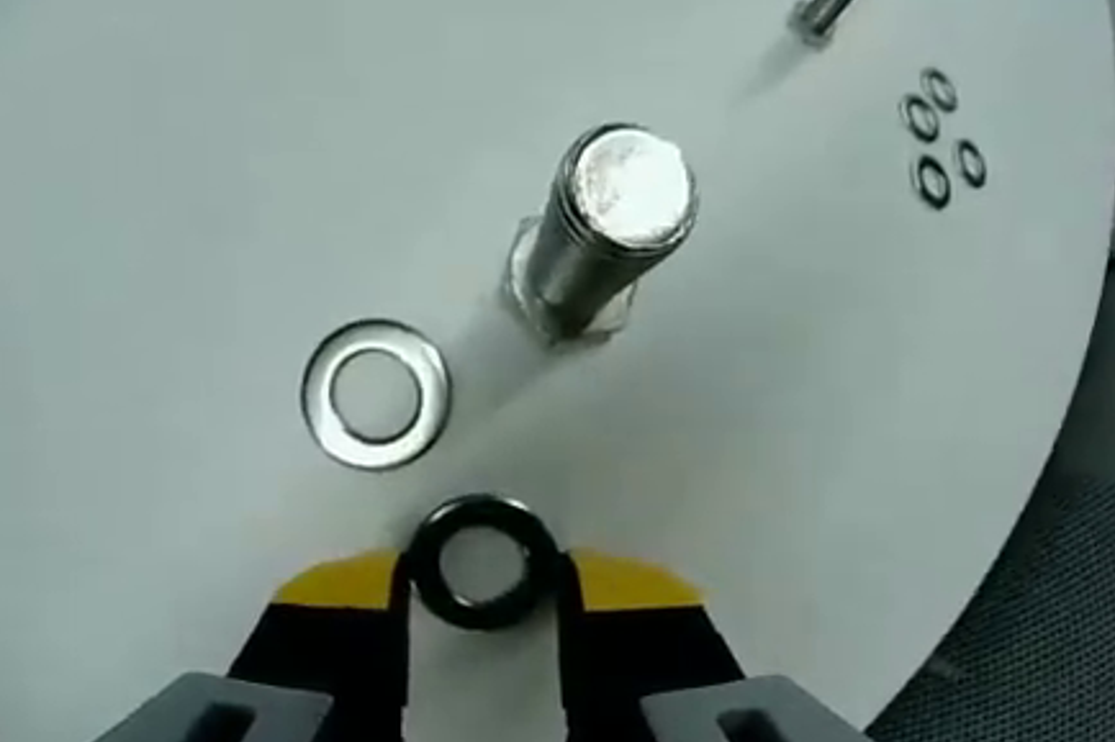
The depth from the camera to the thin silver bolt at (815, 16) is 0.133 m.
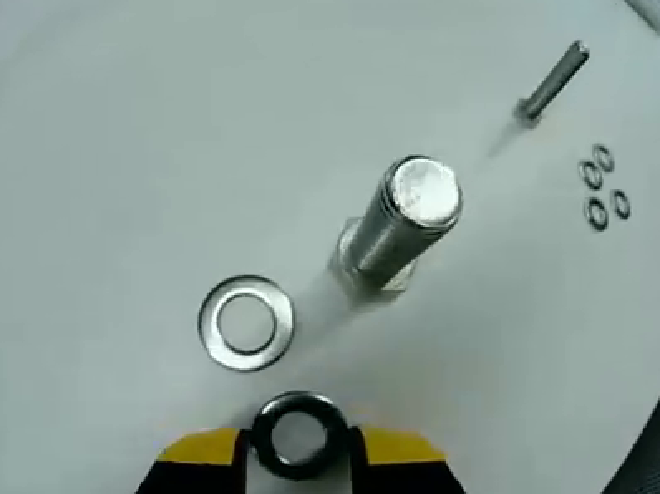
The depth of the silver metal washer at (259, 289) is 0.135 m.
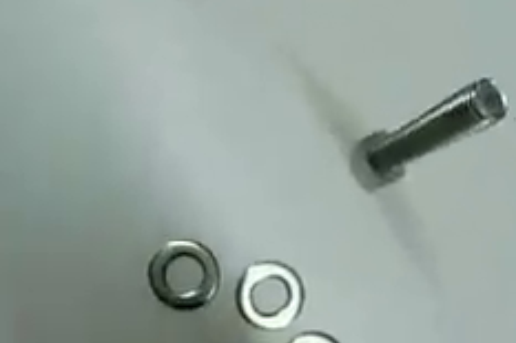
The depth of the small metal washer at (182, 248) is 0.131 m.
